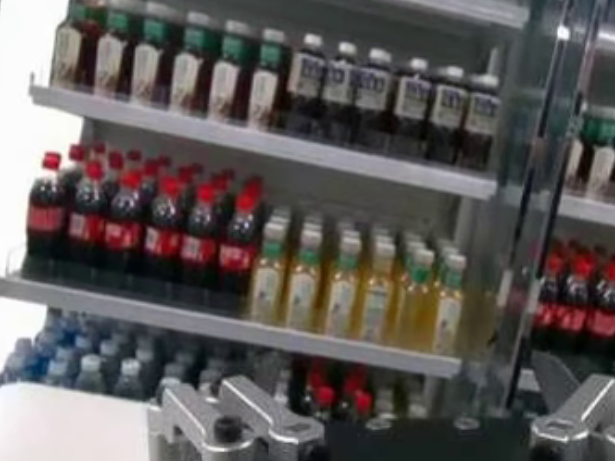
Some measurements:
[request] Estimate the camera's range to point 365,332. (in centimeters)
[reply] 119.9
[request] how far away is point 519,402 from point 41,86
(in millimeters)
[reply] 1201
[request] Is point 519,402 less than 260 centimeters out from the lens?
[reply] yes
